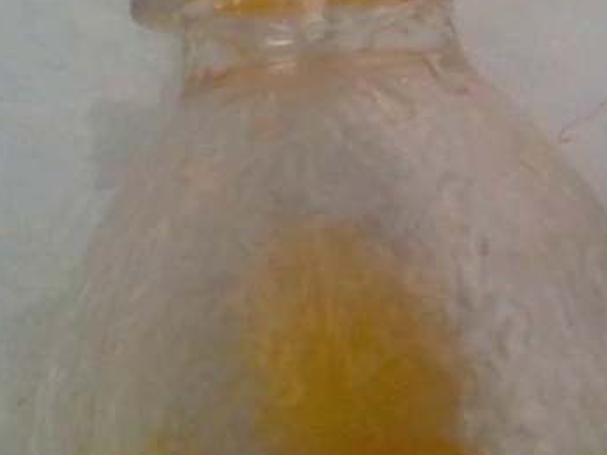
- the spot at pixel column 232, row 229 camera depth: 6.3 centimetres
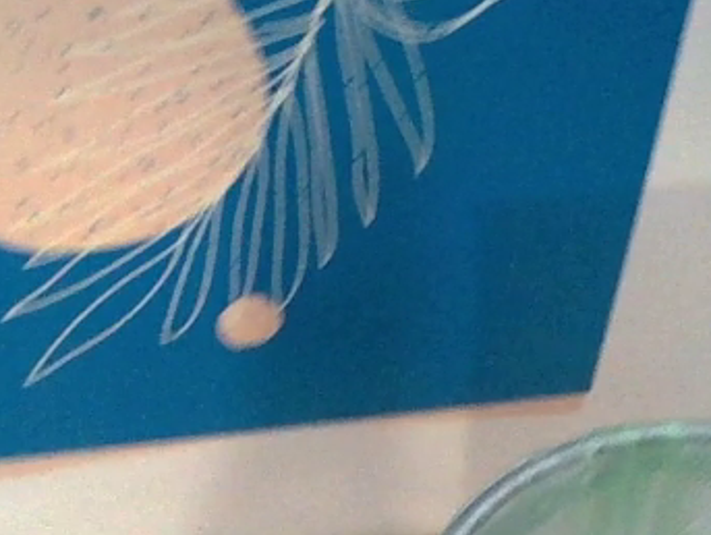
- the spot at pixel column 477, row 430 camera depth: 55.5 centimetres
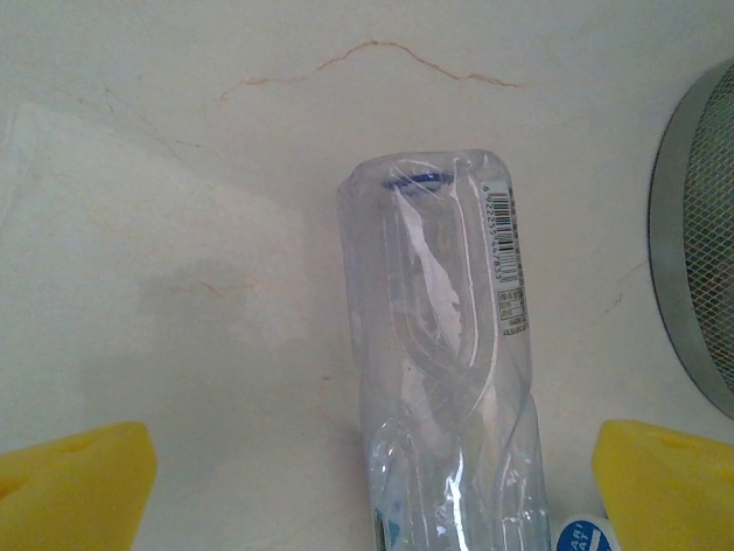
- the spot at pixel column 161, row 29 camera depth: 15.0 centimetres
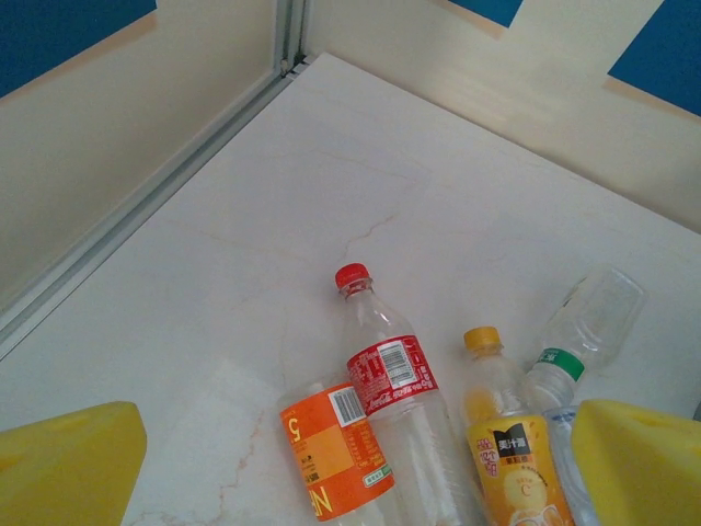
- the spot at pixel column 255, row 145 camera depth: 49.4 centimetres
